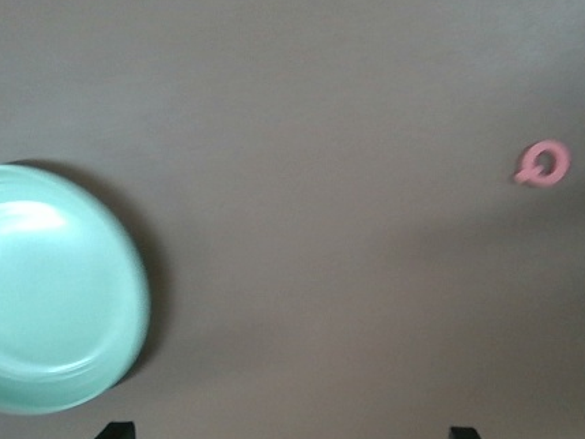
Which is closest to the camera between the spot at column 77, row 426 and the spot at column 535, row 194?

spot at column 535, row 194

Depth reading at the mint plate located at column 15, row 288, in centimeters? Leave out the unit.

43.4

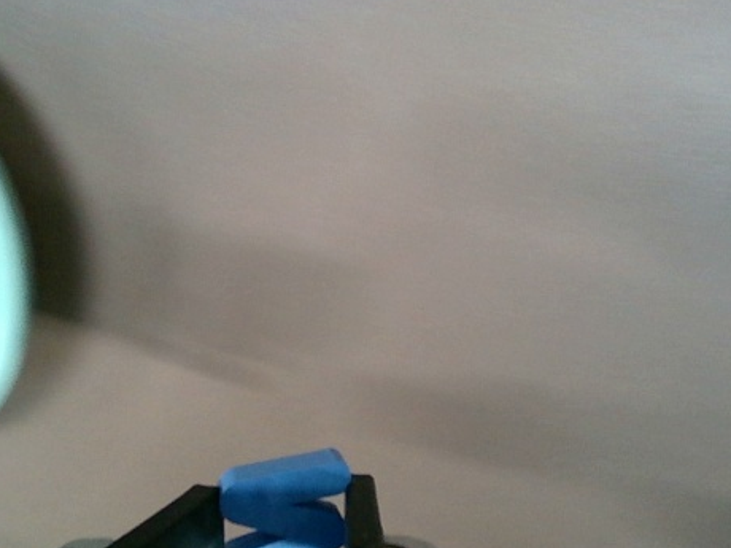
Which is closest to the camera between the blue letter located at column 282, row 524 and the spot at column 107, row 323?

blue letter located at column 282, row 524

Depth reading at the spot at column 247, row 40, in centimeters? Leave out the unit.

20.4

